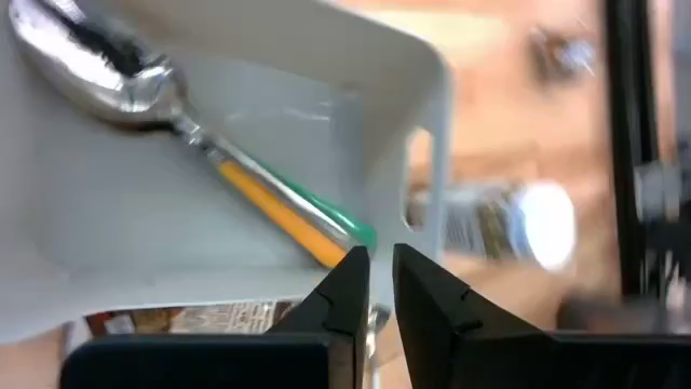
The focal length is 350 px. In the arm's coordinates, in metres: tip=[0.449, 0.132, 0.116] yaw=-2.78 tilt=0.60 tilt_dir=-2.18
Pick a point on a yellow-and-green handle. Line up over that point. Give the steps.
Yellow-and-green handle: pixel (259, 195)
Spot straight below the gripper: (279, 227)
Error right in the image ≈ -0.012 m
Error up in the image ≈ 0.019 m
Image right, in the arm's axes = (cos(yaw), sin(yaw)) = (cos(-2.78), sin(-2.78)) = (-0.935, -0.354)
Image up, in the arm's axes = (-sin(yaw), cos(yaw)) = (0.354, -0.935)
Move = error right × image right + error up × image up = -0.012 × (-0.935, -0.354) + 0.019 × (0.354, -0.935) = (0.018, -0.014) m
Goal = tip + move = (0.449, 0.132) + (0.018, -0.014) = (0.467, 0.118) m
Length of the move = √(0.018² + (-0.014)²) = 0.023 m
Lined up before moving (within 0.02 m)? 0.023 ≥ 0.02, so no
